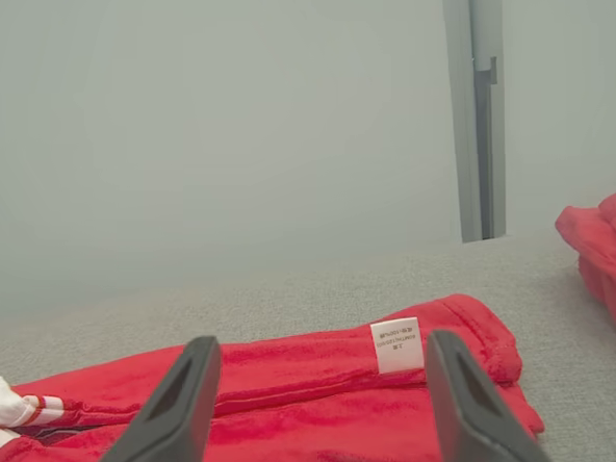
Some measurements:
Q: depth from camera for the garment seen at (274,419)
In millimetres, please. Number only.
A: 268
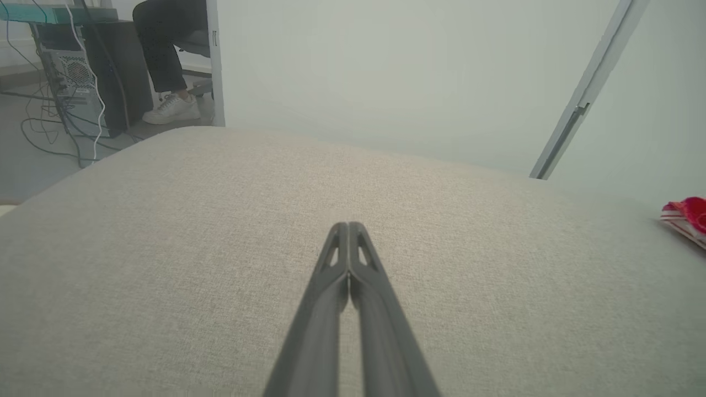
Q: depth from camera for the surface at (557,210)
In millimetres, please. Number only.
A: 388
